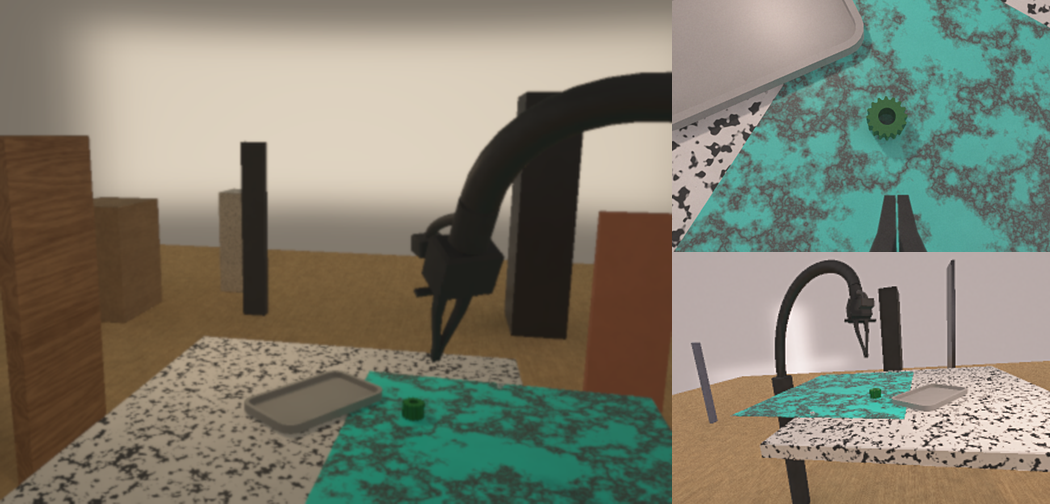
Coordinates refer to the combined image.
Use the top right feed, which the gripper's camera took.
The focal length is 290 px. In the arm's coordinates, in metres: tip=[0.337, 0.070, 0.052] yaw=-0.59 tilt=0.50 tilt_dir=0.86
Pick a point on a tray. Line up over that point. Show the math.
Tray: at (751, 30)
Where the gripper would land: (887, 193)
Error right in the image ~ -0.113 m
Error up in the image ~ 0.141 m
Image right, in the arm's axes = (cos(yaw), sin(yaw)) = (cos(-0.59), sin(-0.59)) = (0.831, -0.556)
Image up, in the arm's axes = (-sin(yaw), cos(yaw)) = (0.556, 0.831)
Move = error right * image right + error up * image up = -0.113 * (0.831, -0.556) + 0.141 * (0.556, 0.831) = (-0.016, 0.180) m
Target = tip + move = (0.337, 0.070) + (-0.016, 0.180) = (0.321, 0.250) m
Length of the move = sqrt((-0.016)**2 + 0.180**2) = 0.181 m
Lined up before moving (within 0.02 m)? 0.181 >= 0.02, so no
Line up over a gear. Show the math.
Gear: at (890, 110)
Where the gripper would land: (887, 193)
Error right in the image ~ 0.003 m
Error up in the image ~ 0.067 m
Image right, in the arm's axes = (cos(yaw), sin(yaw)) = (cos(-0.59), sin(-0.59)) = (0.831, -0.556)
Image up, in the arm's axes = (-sin(yaw), cos(yaw)) = (0.556, 0.831)
Move = error right * image right + error up * image up = 0.003 * (0.831, -0.556) + 0.067 * (0.556, 0.831) = (0.040, 0.054) m
Target = tip + move = (0.337, 0.070) + (0.040, 0.054) = (0.377, 0.124) m
Length of the move = sqrt(0.040**2 + 0.054**2) = 0.067 m
Lined up before moving (within 0.02 m)? 0.067 >= 0.02, so no
